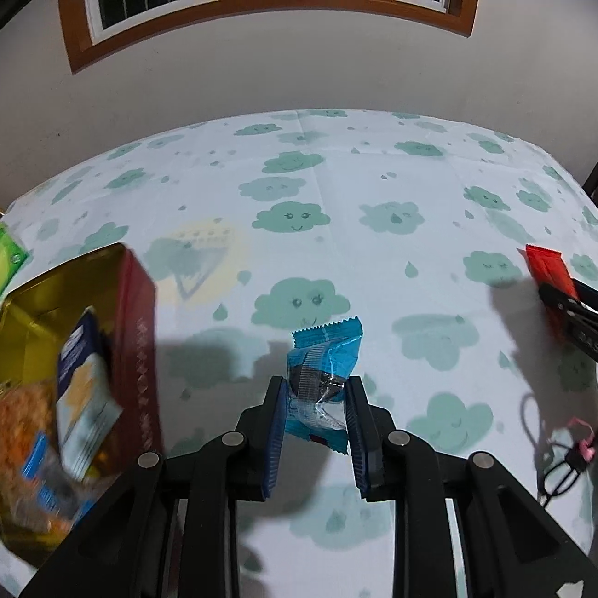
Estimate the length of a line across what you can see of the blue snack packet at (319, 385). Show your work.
Actual size ≈ 5.2 cm
Edges: (312, 440), (327, 324)
Size in pixels = √((327 − 312)² + (440 − 324)²) = 117 px
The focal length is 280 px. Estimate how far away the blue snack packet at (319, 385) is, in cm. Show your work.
Distance = focal length × actual size ÷ size in pixels = 280 × 5.2 ÷ 117 = 12.4 cm
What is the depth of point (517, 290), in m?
0.21
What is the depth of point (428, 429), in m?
0.16
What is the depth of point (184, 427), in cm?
15.6
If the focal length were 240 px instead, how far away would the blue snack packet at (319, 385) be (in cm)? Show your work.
Distance = focal length × actual size ÷ size in pixels = 240 × 5.2 ÷ 117 = 10.7 cm
